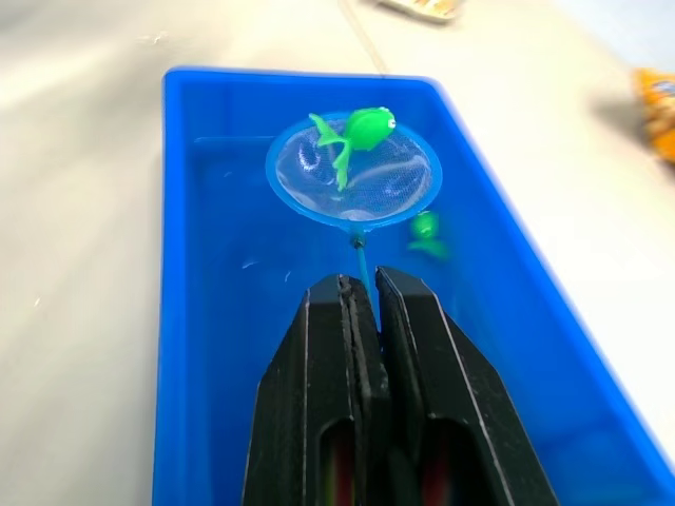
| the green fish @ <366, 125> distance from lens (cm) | 18.2 |
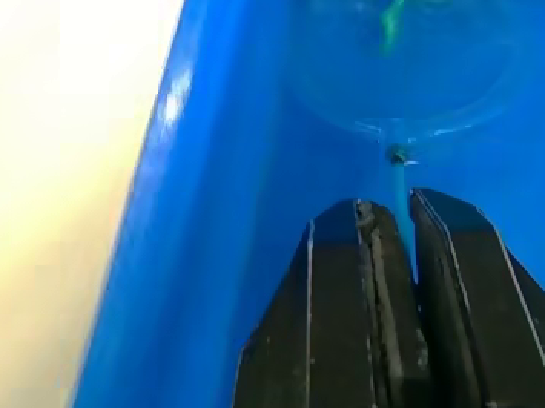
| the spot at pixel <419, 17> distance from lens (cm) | 15.6 |
